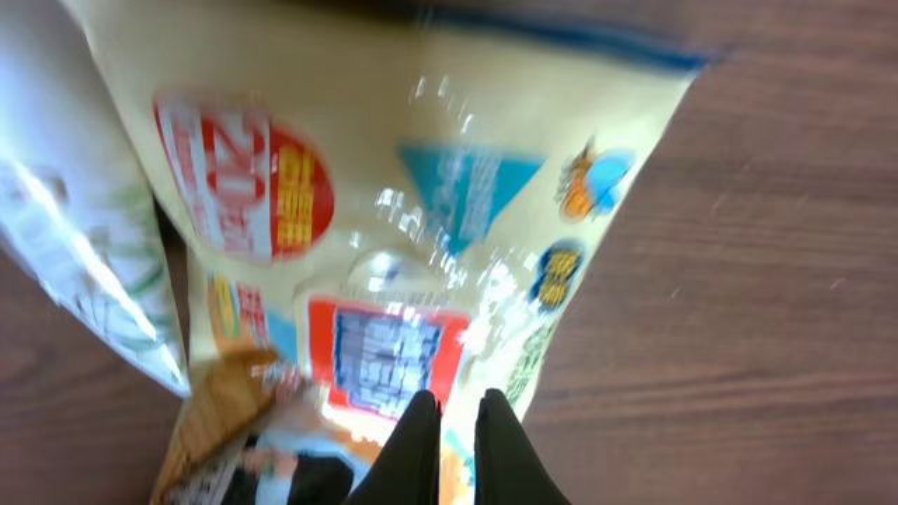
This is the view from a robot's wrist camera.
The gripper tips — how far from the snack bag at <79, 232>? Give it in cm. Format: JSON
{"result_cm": 8.8}
